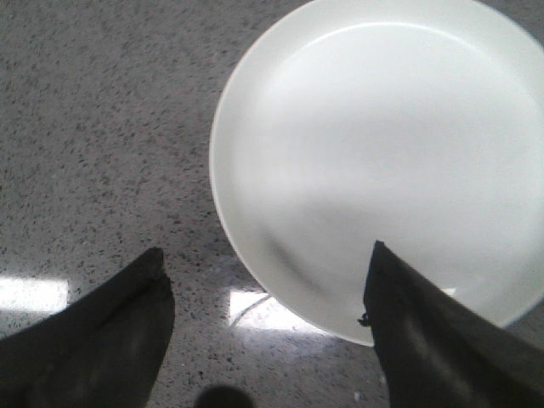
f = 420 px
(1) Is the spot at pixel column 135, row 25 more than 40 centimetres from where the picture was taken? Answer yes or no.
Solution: no
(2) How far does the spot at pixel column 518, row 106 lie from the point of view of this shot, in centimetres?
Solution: 21.8
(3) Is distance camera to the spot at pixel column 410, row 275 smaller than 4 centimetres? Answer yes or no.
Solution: no
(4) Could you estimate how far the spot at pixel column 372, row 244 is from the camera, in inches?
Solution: 8.7
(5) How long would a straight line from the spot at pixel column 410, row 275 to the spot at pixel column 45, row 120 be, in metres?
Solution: 0.259
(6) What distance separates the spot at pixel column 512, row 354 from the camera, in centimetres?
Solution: 6.8
